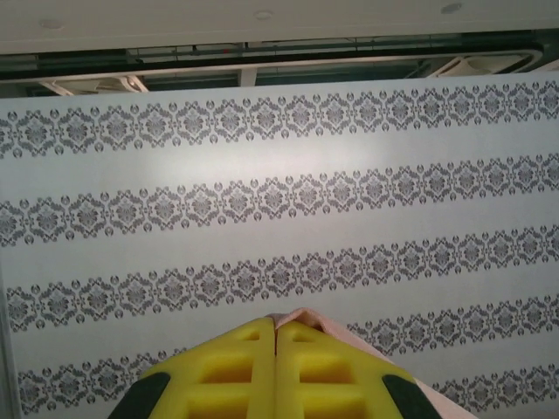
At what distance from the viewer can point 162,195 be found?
55.5 cm

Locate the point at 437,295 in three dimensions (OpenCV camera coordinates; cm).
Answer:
(29.9, 15.2, 62.5)

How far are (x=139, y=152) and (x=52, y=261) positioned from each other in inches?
8.60

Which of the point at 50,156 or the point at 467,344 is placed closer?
the point at 50,156

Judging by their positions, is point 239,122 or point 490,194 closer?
point 239,122

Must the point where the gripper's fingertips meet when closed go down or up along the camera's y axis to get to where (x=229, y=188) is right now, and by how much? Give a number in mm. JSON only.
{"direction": "up", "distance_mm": 73}

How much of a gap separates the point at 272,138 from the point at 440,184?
12.46 inches

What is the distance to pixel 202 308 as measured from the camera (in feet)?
1.874

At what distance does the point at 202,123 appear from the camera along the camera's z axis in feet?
1.836

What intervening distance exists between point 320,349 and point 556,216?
2.565 ft

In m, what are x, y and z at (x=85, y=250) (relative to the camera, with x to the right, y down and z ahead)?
(-0.299, 0.061, 0.542)

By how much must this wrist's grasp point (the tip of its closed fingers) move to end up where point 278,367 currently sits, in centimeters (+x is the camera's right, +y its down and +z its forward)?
(0.0, -0.4, -2.6)

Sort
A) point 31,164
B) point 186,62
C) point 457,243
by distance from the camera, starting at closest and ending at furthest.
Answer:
point 31,164 → point 457,243 → point 186,62

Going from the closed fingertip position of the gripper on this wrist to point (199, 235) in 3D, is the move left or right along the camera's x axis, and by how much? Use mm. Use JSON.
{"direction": "left", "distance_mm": 123}

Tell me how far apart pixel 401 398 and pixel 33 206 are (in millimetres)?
615

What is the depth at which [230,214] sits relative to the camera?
1.875 feet

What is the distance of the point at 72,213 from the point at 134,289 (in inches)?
6.10

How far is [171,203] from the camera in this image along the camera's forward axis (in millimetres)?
558

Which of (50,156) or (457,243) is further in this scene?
(457,243)

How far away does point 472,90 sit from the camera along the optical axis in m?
0.620

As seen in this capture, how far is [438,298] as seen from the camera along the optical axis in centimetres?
62.5

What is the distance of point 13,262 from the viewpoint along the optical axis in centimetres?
52.7

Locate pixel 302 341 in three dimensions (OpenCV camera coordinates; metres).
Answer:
(0.007, 0.030, 0.080)

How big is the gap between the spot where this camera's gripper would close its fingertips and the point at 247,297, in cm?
50.1

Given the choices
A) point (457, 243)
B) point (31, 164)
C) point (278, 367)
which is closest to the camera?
point (278, 367)

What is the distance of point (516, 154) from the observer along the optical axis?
635 millimetres

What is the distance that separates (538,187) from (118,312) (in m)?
0.785
